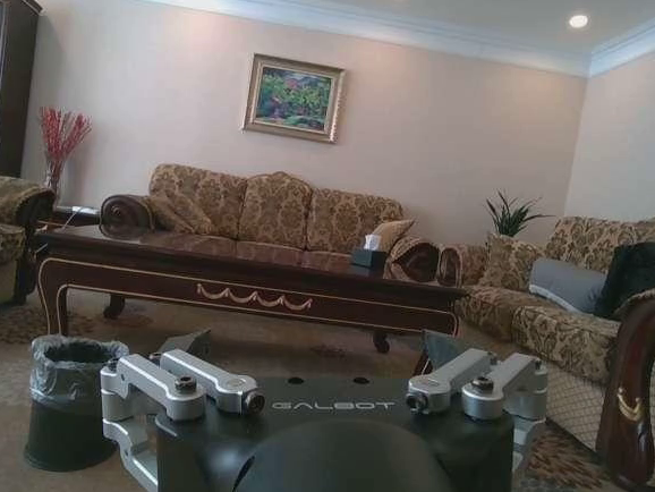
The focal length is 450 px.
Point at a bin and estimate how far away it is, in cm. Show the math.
Location: (67, 397)
Opposite edges: (67, 471), (81, 338)
Size in pixels = √((81 - 67)² + (471 - 338)²) = 134 px
Physical size ≈ 34.5 cm
Depth = focal length · physical size / size in pixels = 450 · 34.5 / 134 = 115.9 cm
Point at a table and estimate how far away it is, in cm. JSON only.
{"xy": [246, 273], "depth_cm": 173.2}
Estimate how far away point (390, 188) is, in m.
3.893
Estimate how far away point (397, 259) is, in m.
2.998
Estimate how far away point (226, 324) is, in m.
2.633
